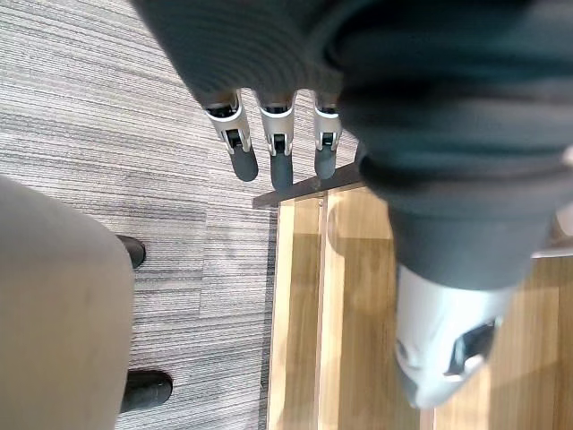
Could you tell me how far apart pixel (51, 167) and pixel (230, 296) really are? [inches] Digits only. Answer: 15.3
Pixel (263, 310) is how far from pixel (524, 60)? [inches] Digits only. Answer: 24.4
Figure out the depth difference between pixel (263, 310) and the closer pixel (105, 96)
[inches] Digits only. Answer: 4.8
So which is further, pixel (51, 167) or pixel (179, 41)? Answer: pixel (51, 167)
Compare the depth of pixel (7, 53) and pixel (524, 60); which is closer to the camera? Answer: pixel (524, 60)
depth of pixel (230, 296)
[inches] Digits only. Answer: 22.6
How far off is pixel (105, 96) from pixel (179, 41)? [inches] Digits only. Answer: 21.8
